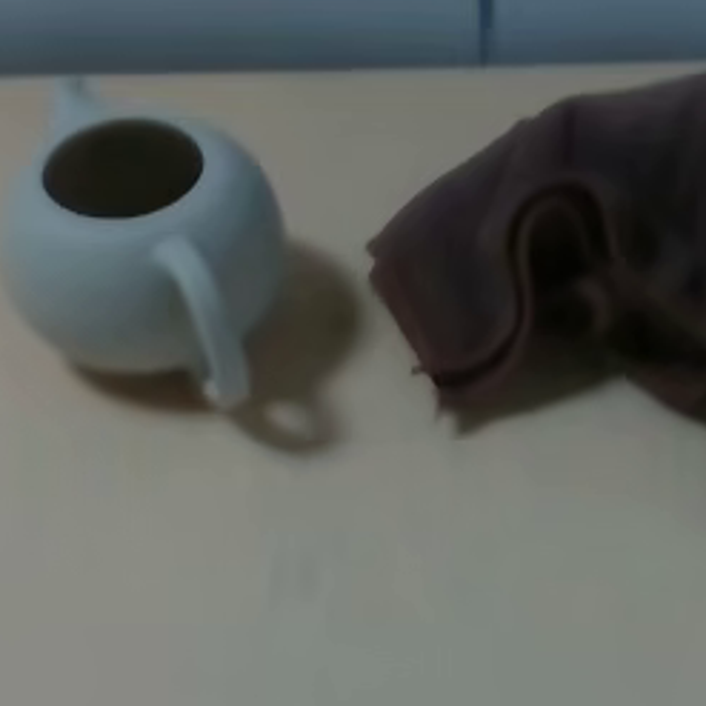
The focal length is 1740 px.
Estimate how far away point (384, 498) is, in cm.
52.2
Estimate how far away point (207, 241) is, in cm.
51.7
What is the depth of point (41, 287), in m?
0.519
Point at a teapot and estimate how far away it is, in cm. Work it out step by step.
Location: (138, 250)
Opposite edges: (11, 200), (278, 285)
Apparent size = sqrt((278 - 11)**2 + (285 - 200)**2) = 280 px
Real size ~ 8.2 cm
Distance = focal length * real size / apparent size = 1740 * 8.2 / 280 = 51.0 cm
